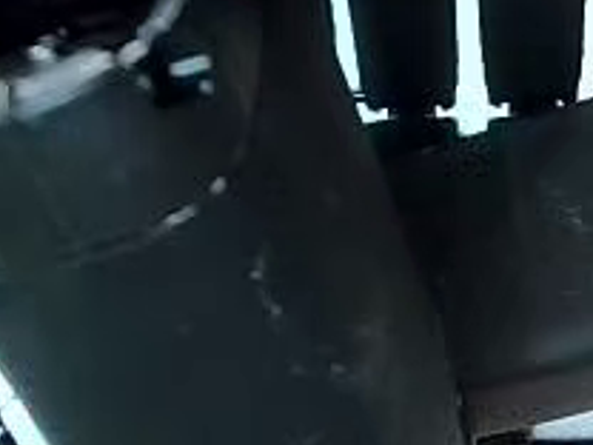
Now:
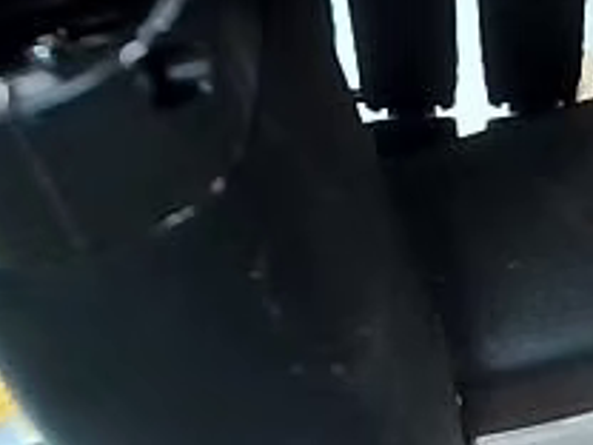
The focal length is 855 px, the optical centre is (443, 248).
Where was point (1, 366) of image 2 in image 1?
on the gripper
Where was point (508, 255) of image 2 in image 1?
moved
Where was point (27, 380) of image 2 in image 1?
on the gripper
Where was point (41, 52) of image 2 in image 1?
on the gripper
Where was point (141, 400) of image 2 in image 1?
on the gripper
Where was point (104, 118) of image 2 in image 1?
on the gripper
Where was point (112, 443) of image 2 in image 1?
on the gripper
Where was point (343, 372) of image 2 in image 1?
on the gripper
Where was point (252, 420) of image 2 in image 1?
on the gripper
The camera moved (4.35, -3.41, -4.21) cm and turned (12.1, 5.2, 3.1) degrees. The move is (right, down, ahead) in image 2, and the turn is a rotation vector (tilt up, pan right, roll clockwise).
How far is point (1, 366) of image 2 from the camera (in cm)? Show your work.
Same point in image 1: it moves with the camera, so can't triangulate
Depth ≈ 6.5 cm
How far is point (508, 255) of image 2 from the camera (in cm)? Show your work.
Same point in image 1: it moved, so can't triangulate
Depth ≈ 8.1 cm
